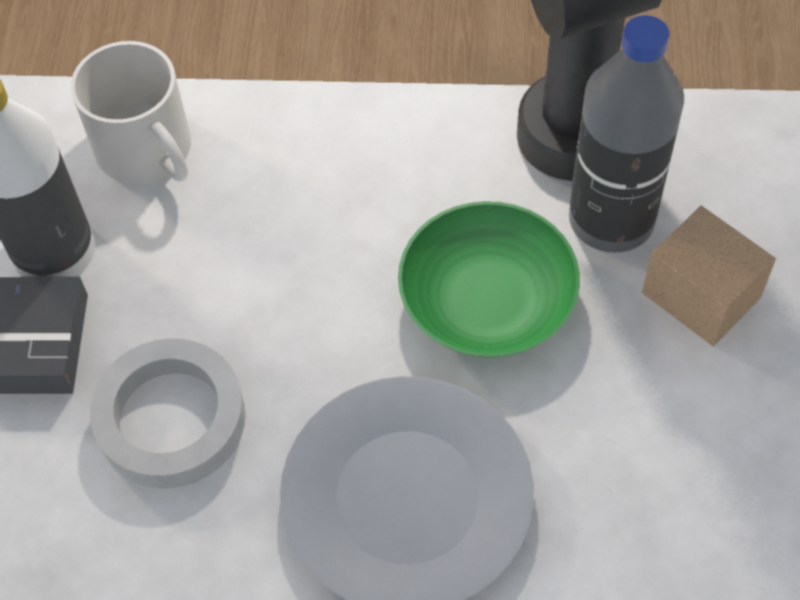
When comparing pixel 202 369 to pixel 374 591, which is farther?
pixel 202 369

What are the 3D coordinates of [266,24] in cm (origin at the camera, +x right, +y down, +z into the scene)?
(-21.0, -43.2, 216.5)

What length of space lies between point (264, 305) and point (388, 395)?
13.0 centimetres

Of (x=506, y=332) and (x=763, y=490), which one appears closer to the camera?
(x=763, y=490)

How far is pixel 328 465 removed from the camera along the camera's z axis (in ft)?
3.239

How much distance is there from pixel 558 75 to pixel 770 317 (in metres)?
0.244

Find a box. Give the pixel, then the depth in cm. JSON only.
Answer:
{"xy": [707, 275], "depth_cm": 100.1}

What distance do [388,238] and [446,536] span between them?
0.835 ft

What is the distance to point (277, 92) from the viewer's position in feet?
3.846

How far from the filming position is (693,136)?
1137 mm

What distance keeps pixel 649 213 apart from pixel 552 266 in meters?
0.084

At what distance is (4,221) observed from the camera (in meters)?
1.006

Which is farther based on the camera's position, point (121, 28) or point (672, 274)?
point (121, 28)

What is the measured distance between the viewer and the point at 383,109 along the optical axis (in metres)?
1.160

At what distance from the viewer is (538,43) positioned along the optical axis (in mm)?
2130

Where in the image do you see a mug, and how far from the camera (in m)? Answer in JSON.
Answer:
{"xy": [130, 94], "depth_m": 1.150}

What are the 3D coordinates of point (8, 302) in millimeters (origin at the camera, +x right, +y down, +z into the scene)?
(-295, 2, 1040)

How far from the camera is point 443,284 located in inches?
41.99

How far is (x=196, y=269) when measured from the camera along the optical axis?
108.5 centimetres
